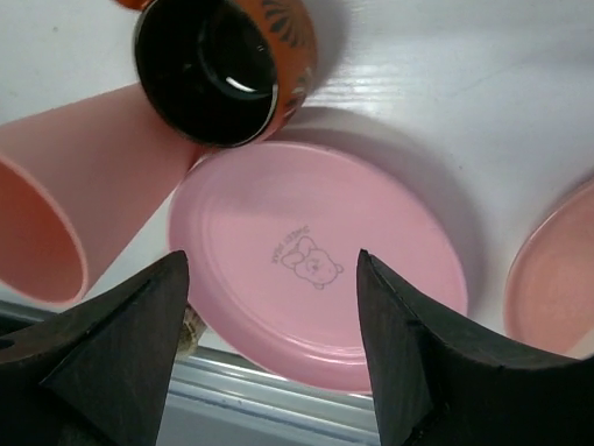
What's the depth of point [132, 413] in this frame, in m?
0.098 m.
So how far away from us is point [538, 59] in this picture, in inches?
8.0 in.
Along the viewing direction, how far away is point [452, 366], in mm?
64 mm.
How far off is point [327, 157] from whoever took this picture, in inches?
9.8 in.
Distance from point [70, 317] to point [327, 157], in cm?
17.7 cm.
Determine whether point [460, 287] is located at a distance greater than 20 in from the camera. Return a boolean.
False
